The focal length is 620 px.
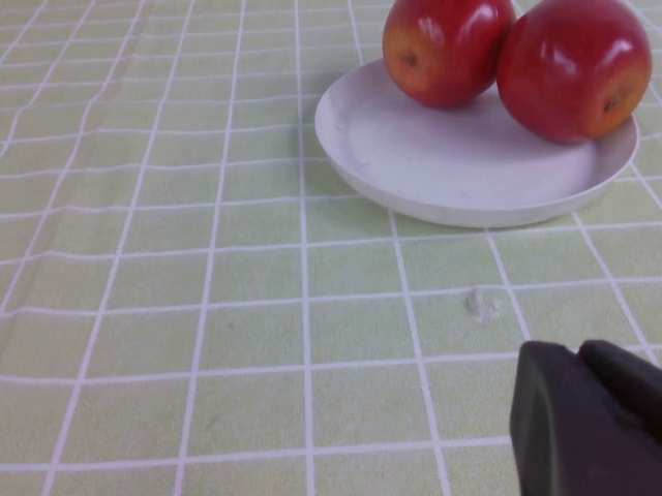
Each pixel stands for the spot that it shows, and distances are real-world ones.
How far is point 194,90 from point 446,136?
190 millimetres

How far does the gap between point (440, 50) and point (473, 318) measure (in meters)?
0.172

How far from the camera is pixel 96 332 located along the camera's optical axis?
11.34 inches

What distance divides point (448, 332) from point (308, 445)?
8.1cm

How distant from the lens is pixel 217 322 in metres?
0.288

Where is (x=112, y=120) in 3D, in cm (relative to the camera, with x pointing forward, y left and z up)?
(43.1, 14.7, 9.4)

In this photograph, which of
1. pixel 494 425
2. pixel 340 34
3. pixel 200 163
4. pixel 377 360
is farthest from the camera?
pixel 340 34

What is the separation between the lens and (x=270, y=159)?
386 millimetres

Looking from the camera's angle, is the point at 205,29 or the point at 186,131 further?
the point at 205,29

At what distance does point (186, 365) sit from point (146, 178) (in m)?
0.151

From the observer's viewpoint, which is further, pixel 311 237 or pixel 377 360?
pixel 311 237

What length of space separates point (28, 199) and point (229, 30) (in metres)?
0.251

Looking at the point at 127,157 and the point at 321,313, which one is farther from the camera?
the point at 127,157

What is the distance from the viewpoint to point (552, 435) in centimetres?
7.9

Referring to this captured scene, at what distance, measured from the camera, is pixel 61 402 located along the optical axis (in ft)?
0.854

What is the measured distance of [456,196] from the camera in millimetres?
346

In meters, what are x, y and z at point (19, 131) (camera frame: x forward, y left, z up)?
(0.425, 0.208, 0.084)

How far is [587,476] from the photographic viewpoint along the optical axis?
6.6 centimetres

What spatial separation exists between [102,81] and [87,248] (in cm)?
19.8

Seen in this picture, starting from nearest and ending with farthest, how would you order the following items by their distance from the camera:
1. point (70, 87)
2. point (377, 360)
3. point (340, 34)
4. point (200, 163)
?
point (377, 360) → point (200, 163) → point (70, 87) → point (340, 34)

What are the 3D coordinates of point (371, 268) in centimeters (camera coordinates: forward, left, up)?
(31.0, -2.2, -0.6)

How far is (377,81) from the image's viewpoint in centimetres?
42.8

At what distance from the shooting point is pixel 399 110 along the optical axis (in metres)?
0.417
